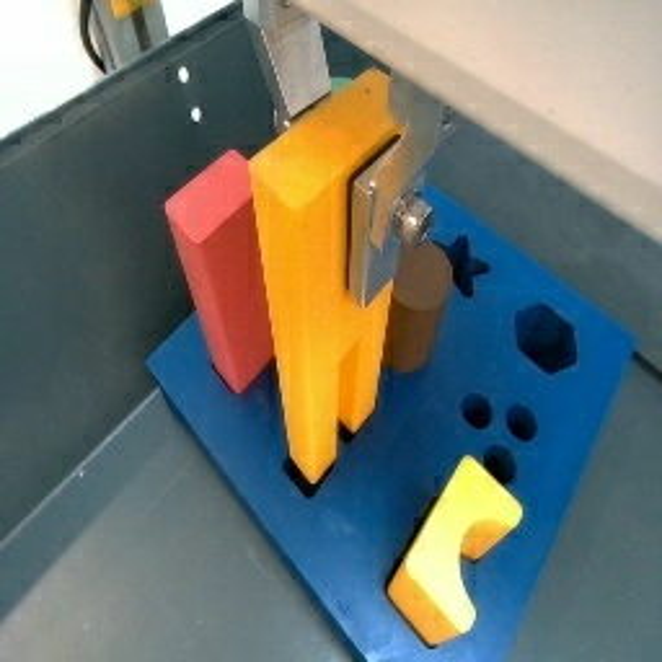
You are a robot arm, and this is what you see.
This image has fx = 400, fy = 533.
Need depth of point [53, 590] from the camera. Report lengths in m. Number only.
0.242
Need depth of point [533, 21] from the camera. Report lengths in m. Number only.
0.061
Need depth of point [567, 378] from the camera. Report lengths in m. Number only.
0.253
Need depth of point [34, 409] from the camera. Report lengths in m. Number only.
0.243
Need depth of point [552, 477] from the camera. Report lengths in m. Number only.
0.225
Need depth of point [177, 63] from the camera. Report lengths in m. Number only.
0.245
